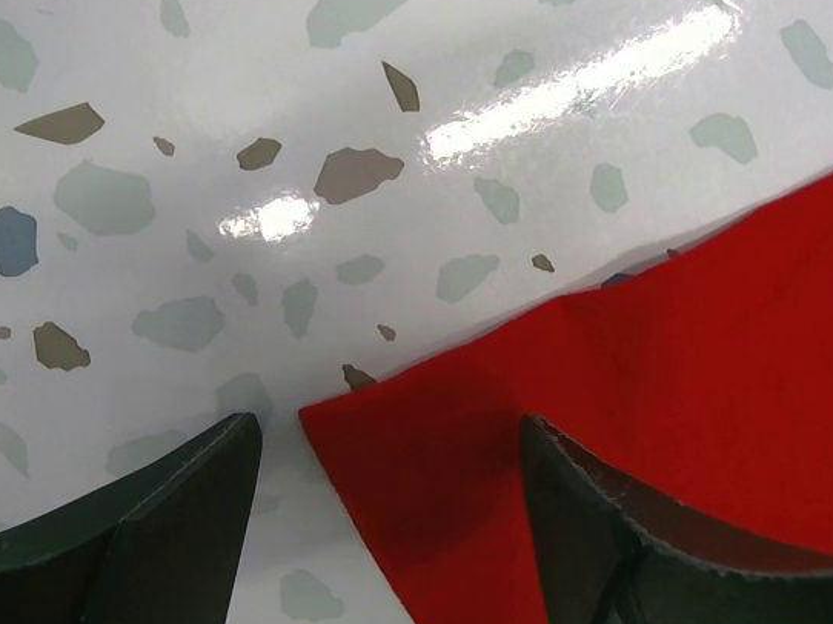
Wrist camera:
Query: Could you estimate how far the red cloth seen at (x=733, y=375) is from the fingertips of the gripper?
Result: 3.7in.
